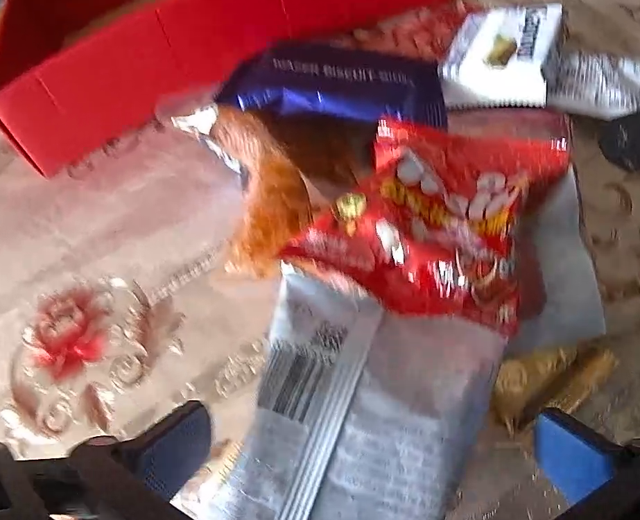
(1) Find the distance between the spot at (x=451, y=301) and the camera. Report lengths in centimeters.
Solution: Close to 14.1 centimetres.
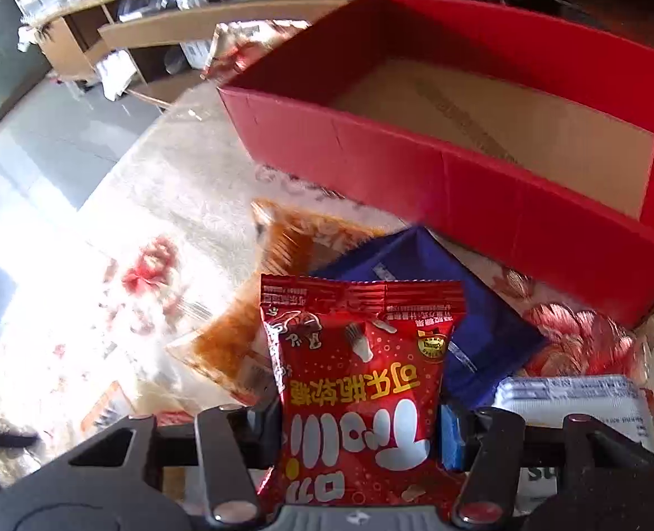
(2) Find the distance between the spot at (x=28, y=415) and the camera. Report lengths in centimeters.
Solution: Close to 23.4 centimetres.
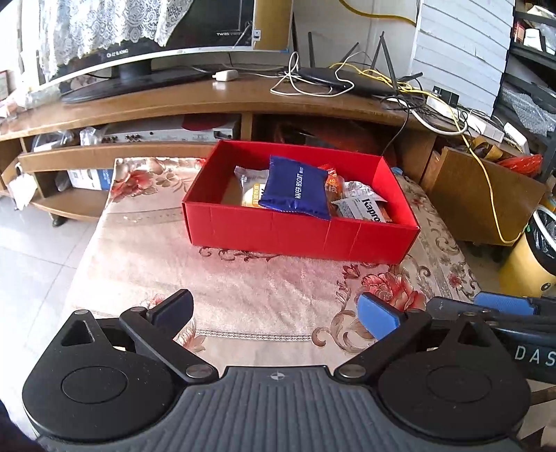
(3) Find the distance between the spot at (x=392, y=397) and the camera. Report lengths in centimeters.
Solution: Close to 4.7 centimetres.
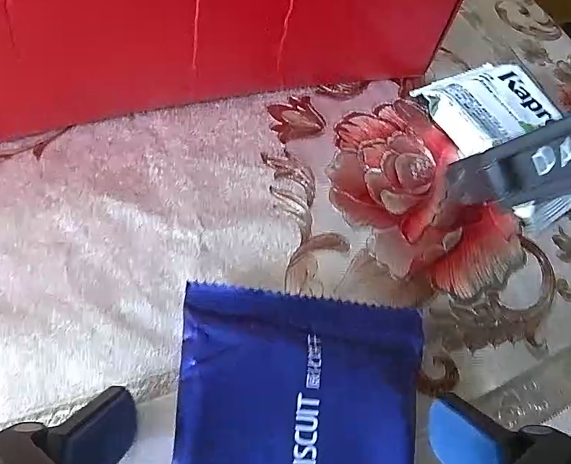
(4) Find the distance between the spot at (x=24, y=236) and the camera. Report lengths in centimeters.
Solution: Close to 17.5 centimetres.
